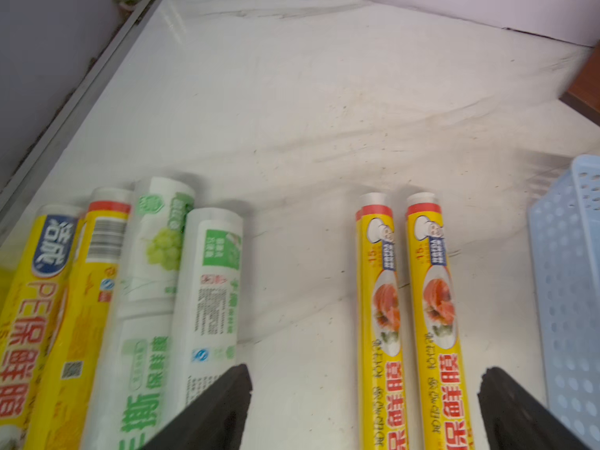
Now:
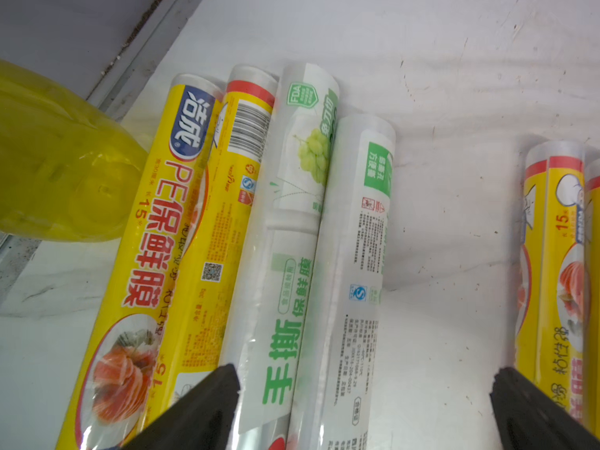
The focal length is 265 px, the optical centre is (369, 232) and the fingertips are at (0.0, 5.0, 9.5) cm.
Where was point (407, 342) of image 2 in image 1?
[272, 384]
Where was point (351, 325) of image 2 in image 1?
[193, 384]
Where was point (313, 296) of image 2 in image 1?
[168, 367]
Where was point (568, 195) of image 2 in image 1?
[374, 234]
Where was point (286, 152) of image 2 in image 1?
[134, 253]
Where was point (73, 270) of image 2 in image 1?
out of view
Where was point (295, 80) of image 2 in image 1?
[142, 193]
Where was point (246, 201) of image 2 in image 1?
[106, 300]
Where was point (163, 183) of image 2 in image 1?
[24, 303]
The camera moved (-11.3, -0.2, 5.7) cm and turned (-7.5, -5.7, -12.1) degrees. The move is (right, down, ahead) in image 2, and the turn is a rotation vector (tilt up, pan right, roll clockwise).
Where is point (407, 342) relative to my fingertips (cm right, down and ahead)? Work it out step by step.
Match in image 1: (272, 384)
Lens distortion: small
Corrected for the turn = (272, 384) rotated by (7.5, 5.7, 12.1) degrees = (282, 319)
Disparity in x = 282 - 407 = -125 px
Pixels from centre = 282 - 369 = -87 px
Depth = (focal length * move right - pixels from centre * move ahead) / disparity = (265 * (-11.3) - (-87) * 5.7) / (-125) = (-2994.5 - (-495.9)) / (-125) = -2498.6 / (-125) = 20.0 cm
Right of the camera: about 2.8 cm
Down from the camera: about 7.8 cm
Offset = (right, down, depth) - fingertips = (2.8, 7.8, 20.0) - (0.0, 5.0, 9.5) = (2.8, 2.8, 10.5) cm
Would closing now pinch that exact spot? no
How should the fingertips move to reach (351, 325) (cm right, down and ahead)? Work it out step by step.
Match in image 1: (193, 384)
Lens distortion: small
Corrected for the turn = (193, 384) rotated by (7.5, 5.7, 12.1) degrees = (216, 301)
Disparity in x = 216 - 351 = -135 px
Pixels from centre = 216 - 369 = -153 px
Depth = (focal length * move right - pixels from centre * move ahead) / disparity = (265 * (-11.3) - (-153) * 5.7) / (-135) = (-2994.5 - (-872.1)) / (-135) = -2122.4 / (-135) = 15.7 cm
Right of the camera: about -1.1 cm
Down from the camera: about 5.2 cm
Offset = (right, down, depth) - fingertips = (-1.1, 5.2, 15.7) - (0.0, 5.0, 9.5) = (-1.1, 0.2, 6.2) cm
Would closing now pinch that exact spot? no
